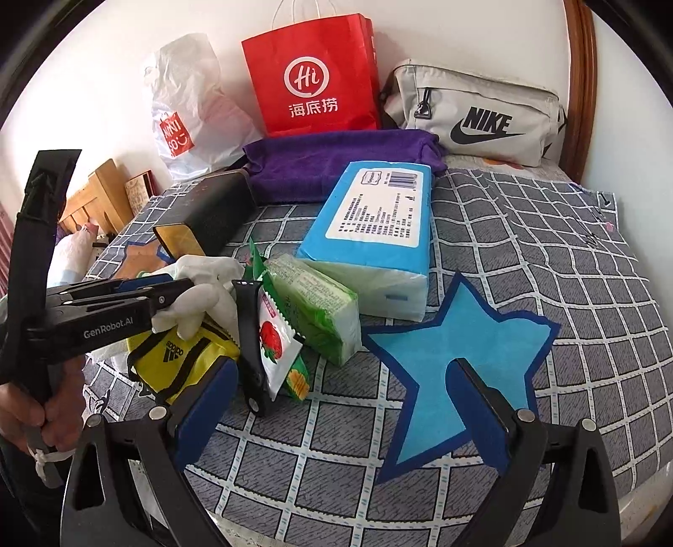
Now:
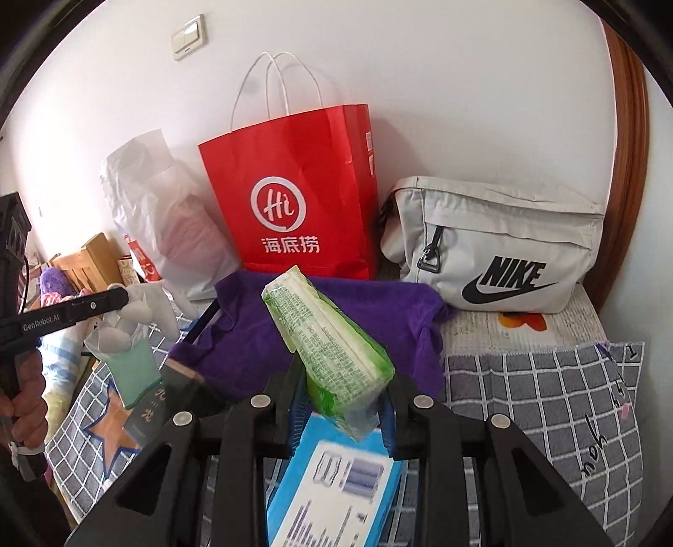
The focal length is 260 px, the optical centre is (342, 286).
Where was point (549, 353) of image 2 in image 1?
[528, 179]
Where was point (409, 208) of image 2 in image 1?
[405, 79]
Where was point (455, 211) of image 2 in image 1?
[438, 78]
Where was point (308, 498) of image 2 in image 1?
[359, 193]
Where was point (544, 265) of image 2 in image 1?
[510, 117]
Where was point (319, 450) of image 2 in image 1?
[362, 171]
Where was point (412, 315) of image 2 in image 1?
[413, 147]
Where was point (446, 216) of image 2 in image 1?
[432, 81]
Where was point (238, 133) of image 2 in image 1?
[278, 31]
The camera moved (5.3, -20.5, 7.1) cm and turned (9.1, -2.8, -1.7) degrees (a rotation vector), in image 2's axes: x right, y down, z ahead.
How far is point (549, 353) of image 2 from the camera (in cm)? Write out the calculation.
Match in image 1: (528, 179)
Lens distortion: too large to triangulate
Depth ≈ 25.6 cm
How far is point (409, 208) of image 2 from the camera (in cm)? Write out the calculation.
Match in image 1: (405, 79)
Lens distortion: too large to triangulate
Depth ≈ 31.5 cm
